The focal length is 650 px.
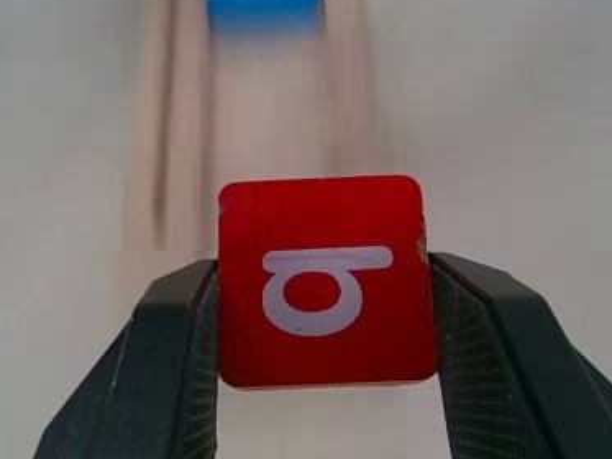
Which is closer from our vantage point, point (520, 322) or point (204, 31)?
point (520, 322)

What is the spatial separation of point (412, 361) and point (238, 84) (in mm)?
115

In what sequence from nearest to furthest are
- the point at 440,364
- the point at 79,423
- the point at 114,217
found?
the point at 79,423
the point at 440,364
the point at 114,217

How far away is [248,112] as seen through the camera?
0.600ft

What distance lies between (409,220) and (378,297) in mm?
14

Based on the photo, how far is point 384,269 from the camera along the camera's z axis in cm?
9.9

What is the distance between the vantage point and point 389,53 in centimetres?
18.7

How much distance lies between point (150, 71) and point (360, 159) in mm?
70

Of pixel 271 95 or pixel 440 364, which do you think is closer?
pixel 440 364

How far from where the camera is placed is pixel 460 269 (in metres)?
0.094

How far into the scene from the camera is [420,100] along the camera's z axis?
0.589 feet

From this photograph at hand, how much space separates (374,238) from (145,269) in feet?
0.274

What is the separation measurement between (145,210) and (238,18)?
0.221ft

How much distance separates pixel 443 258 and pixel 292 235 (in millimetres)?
24

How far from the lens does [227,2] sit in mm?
193

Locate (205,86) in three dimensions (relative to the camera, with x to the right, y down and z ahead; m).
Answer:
(-0.029, -0.042, 0.188)

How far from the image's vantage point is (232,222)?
0.104 meters

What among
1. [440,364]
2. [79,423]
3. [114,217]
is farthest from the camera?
[114,217]

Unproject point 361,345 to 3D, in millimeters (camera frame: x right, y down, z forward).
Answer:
(8, 17, 96)

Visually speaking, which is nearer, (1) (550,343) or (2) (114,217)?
(1) (550,343)

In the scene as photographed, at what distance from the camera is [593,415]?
63mm

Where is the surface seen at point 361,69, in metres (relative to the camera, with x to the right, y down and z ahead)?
(0.016, -0.046, 0.185)

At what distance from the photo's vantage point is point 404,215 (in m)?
0.103
